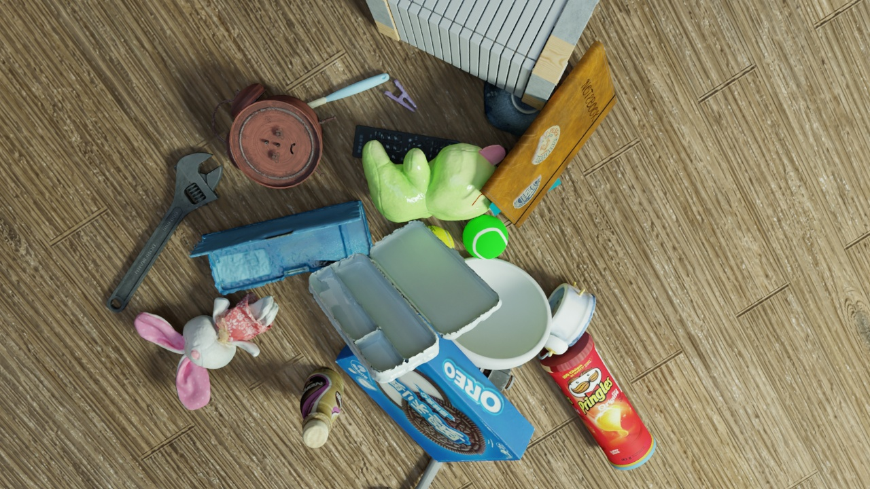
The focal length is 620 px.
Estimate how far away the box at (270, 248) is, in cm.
85.7
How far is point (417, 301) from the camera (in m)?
0.774
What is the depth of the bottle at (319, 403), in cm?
87.7
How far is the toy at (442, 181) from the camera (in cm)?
84.3
